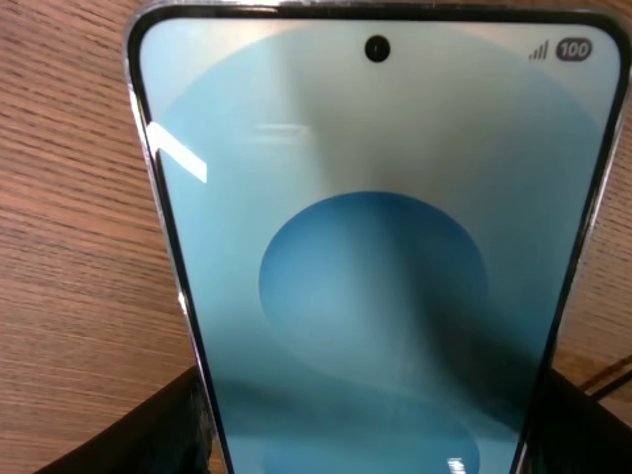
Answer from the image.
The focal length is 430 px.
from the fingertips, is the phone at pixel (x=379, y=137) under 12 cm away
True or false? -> True
